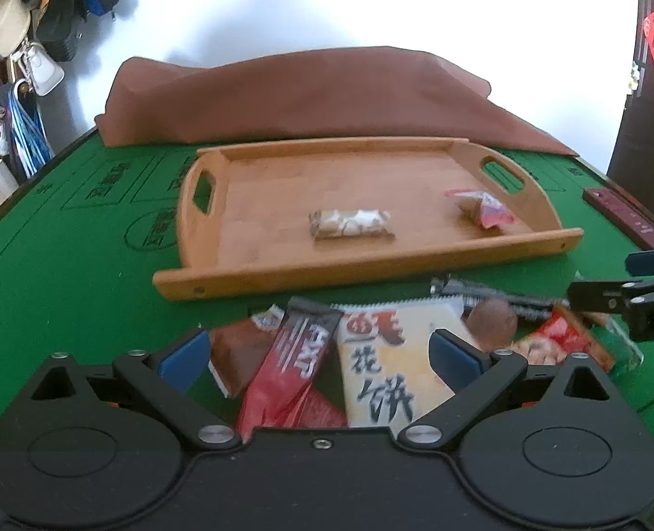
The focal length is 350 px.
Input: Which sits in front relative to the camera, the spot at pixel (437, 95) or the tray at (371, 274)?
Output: The tray at (371, 274), it seems.
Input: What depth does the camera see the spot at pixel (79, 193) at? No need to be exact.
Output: 406 mm, roughly.
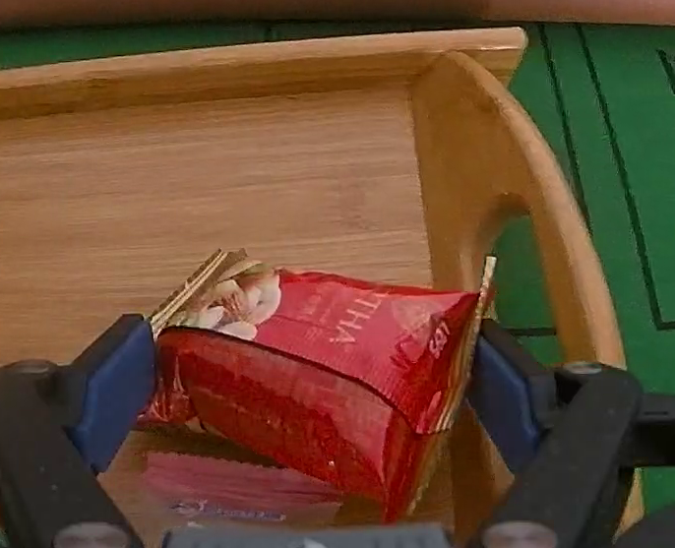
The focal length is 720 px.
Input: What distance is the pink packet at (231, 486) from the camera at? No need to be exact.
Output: That's 155 mm.
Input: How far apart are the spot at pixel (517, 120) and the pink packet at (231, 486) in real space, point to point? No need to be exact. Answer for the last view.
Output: Looks like 126 mm.
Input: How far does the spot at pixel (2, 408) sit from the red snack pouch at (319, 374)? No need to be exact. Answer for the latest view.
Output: That's roughly 60 mm.
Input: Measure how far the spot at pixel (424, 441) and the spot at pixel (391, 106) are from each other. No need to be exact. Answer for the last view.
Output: Approximately 152 mm.
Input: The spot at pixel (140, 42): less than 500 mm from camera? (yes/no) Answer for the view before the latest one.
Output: no
